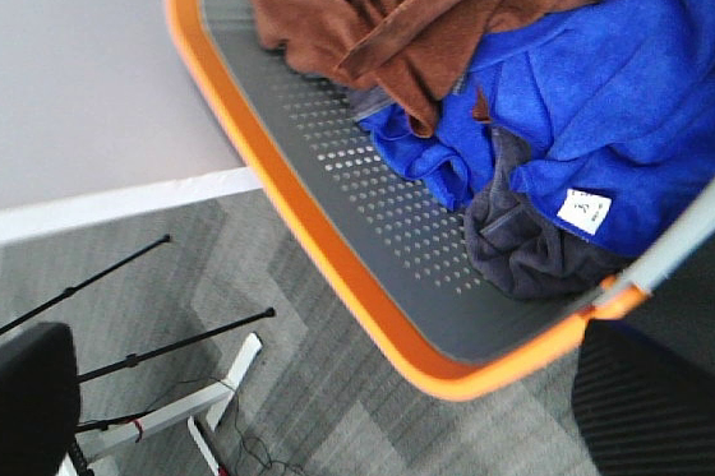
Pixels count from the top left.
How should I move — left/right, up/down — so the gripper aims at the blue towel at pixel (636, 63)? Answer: Right 6.8 inches; up 0.8 inches
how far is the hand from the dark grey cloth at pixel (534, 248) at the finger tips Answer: 12.8 inches
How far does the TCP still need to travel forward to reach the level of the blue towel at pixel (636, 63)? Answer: 9.8 inches
